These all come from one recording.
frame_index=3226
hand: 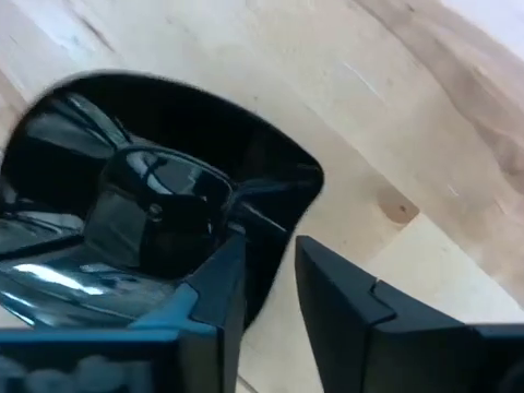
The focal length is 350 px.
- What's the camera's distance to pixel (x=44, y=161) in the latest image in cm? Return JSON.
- {"estimate_cm": 12.3}
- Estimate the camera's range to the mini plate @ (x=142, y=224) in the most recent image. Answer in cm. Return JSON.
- {"estimate_cm": 12.2}
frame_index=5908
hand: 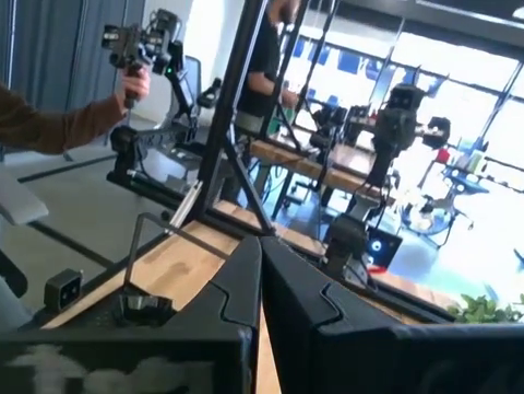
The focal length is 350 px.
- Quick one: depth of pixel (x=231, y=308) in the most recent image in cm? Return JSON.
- {"estimate_cm": 6.4}
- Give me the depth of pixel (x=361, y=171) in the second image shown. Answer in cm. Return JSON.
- {"estimate_cm": 196.2}
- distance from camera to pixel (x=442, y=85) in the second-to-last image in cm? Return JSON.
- {"estimate_cm": 11.7}
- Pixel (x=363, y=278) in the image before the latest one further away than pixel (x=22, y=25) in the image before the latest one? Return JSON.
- {"estimate": false}
